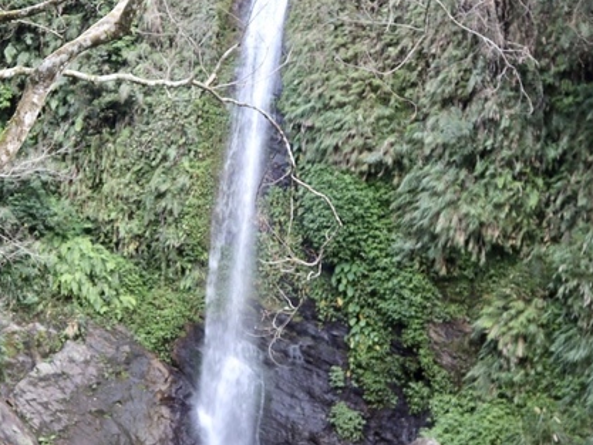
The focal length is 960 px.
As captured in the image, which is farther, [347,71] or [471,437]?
[347,71]

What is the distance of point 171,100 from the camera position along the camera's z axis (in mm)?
16716

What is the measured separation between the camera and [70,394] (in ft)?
46.6

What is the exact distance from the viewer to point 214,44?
16792 millimetres

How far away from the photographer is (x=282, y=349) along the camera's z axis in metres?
15.3

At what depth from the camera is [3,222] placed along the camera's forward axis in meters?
15.5

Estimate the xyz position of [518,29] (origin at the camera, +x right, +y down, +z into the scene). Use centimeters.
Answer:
(307, -271, 1409)

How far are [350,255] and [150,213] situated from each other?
3.64 m

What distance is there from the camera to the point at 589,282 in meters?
13.3

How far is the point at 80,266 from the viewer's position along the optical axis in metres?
15.6

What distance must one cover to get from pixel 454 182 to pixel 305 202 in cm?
263

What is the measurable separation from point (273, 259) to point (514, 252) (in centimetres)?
360

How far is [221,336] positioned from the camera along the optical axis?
15.6 metres

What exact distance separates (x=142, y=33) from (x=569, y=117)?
706 centimetres

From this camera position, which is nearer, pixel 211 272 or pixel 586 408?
pixel 586 408

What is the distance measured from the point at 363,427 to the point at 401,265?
253cm

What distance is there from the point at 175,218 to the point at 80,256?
1759 millimetres

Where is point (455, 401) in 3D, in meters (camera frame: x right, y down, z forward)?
(2.27, 2.60, 14.21)

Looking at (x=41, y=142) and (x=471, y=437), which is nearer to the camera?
(x=471, y=437)

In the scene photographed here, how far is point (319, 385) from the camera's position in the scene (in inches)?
588

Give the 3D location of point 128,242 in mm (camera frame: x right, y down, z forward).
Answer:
(-2904, 342, 16390)
